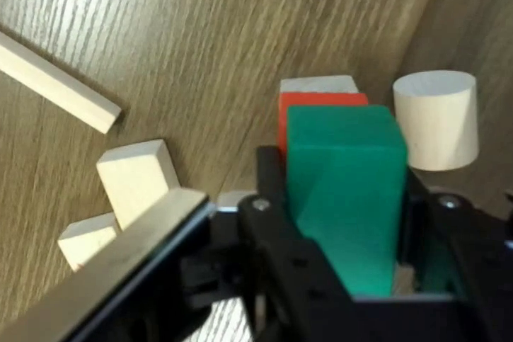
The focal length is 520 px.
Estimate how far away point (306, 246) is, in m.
0.10
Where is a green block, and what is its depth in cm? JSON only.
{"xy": [345, 139], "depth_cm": 13.9}
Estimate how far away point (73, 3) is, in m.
0.22
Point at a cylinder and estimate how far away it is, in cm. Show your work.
Position in the image: (433, 93)
Edges: (433, 71), (438, 170)
Span in the image = √((438 − 433)² + (170 − 71)²) = 99 px
Real span ≈ 4.0 cm
Distance from the camera = focal length × real span / span in the image = 520 × 4.0 / 99 = 21.0 cm
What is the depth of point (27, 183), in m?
0.25
